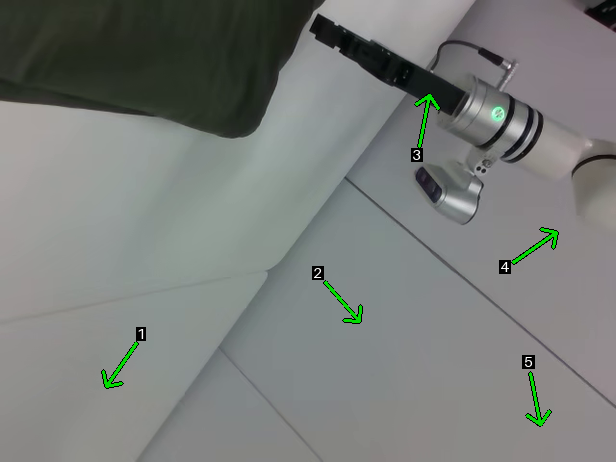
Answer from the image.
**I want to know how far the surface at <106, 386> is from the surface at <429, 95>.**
Best guess: 582 mm.

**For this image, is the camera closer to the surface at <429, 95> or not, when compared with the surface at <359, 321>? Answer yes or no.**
Yes.

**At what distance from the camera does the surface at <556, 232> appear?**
The depth is 843 mm.

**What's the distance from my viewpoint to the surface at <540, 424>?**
Somewhere near 844 mm.

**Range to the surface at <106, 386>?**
About 807 mm.

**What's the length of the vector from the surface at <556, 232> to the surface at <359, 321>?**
approx 333 mm

